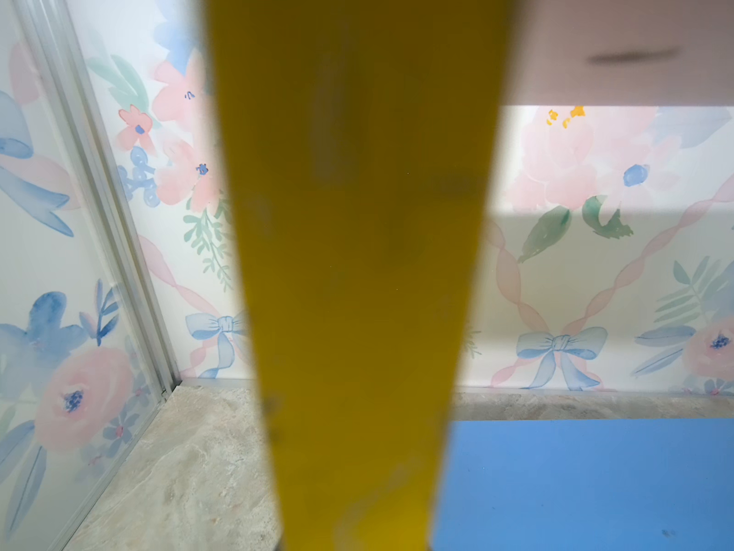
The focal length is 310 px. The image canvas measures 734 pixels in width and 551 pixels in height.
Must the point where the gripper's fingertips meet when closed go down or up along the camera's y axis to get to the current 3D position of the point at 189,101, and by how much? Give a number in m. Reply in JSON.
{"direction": "up", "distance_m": 0.261}

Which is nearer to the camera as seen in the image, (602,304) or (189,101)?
(189,101)

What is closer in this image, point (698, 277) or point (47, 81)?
point (47, 81)

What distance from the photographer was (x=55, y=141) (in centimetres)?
35.8

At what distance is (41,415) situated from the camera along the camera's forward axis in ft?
1.13

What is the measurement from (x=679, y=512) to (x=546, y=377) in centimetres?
32.7

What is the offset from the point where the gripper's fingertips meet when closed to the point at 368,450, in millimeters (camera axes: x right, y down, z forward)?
(5, -21, -33)

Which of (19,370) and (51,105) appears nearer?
(19,370)

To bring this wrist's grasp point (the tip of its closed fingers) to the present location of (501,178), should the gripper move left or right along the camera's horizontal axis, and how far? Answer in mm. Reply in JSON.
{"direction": "right", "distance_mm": 187}

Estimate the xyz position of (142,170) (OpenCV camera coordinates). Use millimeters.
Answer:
(-314, -137, 418)

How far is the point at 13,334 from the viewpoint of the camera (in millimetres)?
315

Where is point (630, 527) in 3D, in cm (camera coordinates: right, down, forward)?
(19.2, 17.2, 23.0)

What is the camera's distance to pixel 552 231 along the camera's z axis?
46.0cm

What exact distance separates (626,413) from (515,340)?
0.629 feet

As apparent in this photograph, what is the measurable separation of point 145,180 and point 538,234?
56.9 cm

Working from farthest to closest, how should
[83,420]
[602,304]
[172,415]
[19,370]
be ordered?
[602,304]
[172,415]
[83,420]
[19,370]

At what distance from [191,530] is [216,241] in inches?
13.57

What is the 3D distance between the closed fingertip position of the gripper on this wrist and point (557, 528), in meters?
0.23

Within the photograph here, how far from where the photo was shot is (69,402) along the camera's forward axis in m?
0.38

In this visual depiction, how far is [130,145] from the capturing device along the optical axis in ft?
1.33

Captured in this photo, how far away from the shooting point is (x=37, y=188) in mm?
340

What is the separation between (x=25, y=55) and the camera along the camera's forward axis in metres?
0.33

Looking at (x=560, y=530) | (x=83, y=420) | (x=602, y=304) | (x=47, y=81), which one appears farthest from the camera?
(x=602, y=304)

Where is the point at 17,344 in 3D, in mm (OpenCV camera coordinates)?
(-384, 70, 318)

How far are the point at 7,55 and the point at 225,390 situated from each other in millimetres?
470

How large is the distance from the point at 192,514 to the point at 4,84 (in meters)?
0.48

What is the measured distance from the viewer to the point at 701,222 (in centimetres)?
45.4
